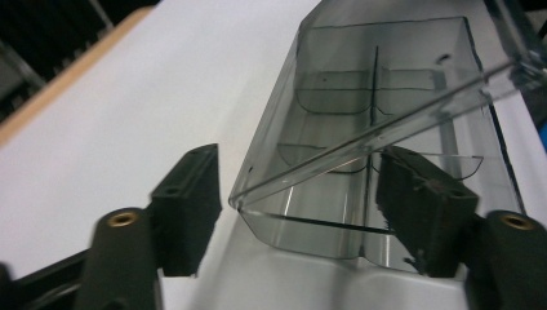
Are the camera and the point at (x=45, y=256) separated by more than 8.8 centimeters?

yes

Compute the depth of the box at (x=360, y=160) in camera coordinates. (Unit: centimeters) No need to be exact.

around 20 centimeters

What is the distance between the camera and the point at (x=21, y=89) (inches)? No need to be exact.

around 54 inches

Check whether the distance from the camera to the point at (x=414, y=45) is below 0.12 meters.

no

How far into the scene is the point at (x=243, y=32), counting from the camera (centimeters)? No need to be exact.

around 37 centimeters

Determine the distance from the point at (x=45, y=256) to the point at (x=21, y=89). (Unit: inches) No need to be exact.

around 65 inches

